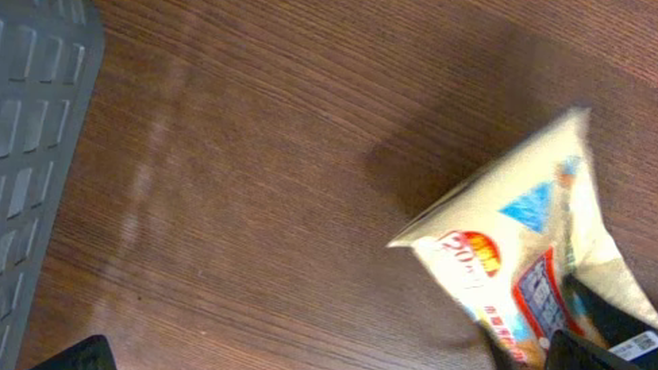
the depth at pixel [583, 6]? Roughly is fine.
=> 0.28 m.
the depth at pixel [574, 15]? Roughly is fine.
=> 0.28 m.
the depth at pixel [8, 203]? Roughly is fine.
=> 0.22 m.
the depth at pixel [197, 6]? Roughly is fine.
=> 0.28 m.
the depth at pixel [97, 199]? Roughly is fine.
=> 0.30 m.
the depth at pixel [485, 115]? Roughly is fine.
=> 0.29 m.
